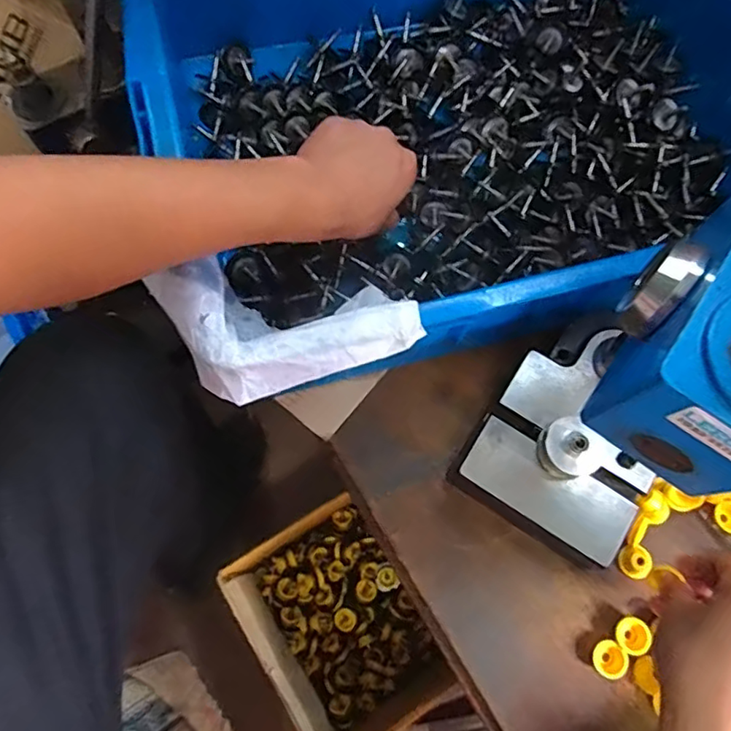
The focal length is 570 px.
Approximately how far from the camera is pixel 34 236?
0.870 feet

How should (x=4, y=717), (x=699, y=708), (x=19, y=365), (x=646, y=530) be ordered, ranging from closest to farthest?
(x=699, y=708) → (x=4, y=717) → (x=19, y=365) → (x=646, y=530)

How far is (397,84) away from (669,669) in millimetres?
502

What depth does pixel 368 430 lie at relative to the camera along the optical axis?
0.477m

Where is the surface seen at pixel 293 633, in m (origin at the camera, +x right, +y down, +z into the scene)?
(-0.086, 0.319, 0.679)

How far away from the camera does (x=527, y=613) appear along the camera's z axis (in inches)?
17.22

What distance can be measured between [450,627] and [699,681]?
17.5 cm

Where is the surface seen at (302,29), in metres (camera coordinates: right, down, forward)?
(-0.059, -0.312, 0.529)

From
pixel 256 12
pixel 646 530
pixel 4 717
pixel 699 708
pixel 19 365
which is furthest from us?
pixel 256 12

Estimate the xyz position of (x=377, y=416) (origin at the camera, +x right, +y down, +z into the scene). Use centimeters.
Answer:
(1.0, 4.3, 48.2)

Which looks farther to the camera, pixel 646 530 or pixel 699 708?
pixel 646 530

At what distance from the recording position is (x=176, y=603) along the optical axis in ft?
2.584

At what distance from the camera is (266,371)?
35.8cm

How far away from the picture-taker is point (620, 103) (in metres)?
0.519

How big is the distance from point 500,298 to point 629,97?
11.37 inches

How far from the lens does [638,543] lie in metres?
0.442

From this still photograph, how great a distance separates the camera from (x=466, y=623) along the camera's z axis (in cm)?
43.3

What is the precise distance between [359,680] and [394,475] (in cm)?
36.3

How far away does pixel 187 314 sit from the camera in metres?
0.359

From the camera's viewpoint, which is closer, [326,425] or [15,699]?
[15,699]

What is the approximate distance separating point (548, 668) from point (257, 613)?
1.101 feet

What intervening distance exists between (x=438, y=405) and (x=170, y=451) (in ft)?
0.785

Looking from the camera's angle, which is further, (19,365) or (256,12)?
(256,12)
